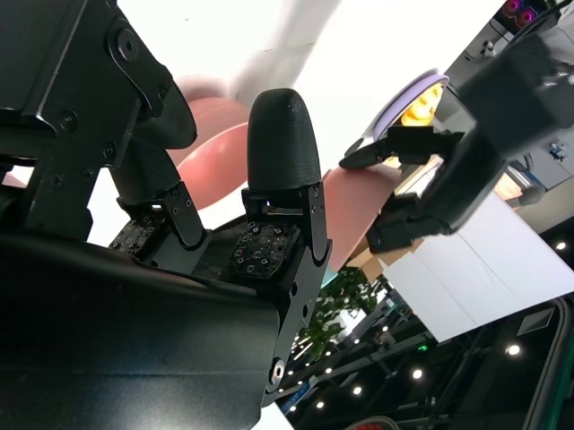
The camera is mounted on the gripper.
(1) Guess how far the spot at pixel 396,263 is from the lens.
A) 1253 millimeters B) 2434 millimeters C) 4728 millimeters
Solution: B) 2434 millimeters
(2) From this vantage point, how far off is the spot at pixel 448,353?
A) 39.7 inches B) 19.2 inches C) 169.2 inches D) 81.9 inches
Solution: C) 169.2 inches
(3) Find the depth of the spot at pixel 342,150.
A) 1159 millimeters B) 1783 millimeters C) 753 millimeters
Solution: C) 753 millimeters
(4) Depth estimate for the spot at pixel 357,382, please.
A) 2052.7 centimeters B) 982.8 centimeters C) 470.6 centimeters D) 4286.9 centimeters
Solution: C) 470.6 centimeters
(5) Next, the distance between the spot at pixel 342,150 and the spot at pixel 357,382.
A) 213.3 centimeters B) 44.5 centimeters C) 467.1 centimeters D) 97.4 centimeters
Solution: C) 467.1 centimeters
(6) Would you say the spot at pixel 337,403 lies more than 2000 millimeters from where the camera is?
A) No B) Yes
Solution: B) Yes
